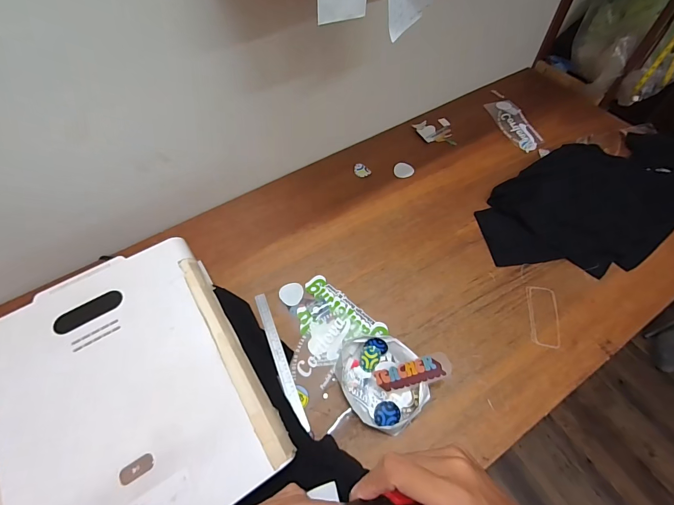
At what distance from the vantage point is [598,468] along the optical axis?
1335 millimetres

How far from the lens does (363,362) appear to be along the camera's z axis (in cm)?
74.8

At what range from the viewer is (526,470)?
1317mm

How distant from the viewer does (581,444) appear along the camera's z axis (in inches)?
54.24

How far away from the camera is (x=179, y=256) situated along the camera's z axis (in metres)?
0.715

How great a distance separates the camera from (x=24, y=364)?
596 mm

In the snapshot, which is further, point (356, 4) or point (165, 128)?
point (165, 128)

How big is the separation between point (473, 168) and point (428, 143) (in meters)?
0.173

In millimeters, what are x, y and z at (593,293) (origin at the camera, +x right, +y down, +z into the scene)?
(634, 102, 843)

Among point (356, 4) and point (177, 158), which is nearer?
point (356, 4)

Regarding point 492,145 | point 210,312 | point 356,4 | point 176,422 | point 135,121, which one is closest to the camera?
point 356,4

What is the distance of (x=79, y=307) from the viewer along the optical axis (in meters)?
0.657

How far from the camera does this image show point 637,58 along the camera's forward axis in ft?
3.634

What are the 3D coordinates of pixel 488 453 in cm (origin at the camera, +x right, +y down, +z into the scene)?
(30.0, 40.0, 67.8)

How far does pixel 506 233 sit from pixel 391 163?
406 mm

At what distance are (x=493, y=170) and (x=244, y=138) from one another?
758mm

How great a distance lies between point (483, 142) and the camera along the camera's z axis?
1.148 meters

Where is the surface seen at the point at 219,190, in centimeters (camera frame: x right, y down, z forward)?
(-34.0, -17.9, 98.3)

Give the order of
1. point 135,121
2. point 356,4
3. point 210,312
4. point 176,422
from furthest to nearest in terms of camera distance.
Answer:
point 135,121, point 210,312, point 176,422, point 356,4

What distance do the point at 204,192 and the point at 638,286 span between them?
3.817ft

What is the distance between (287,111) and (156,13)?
1.243 ft

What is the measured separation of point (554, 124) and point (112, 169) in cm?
149.1

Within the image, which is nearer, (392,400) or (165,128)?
(392,400)
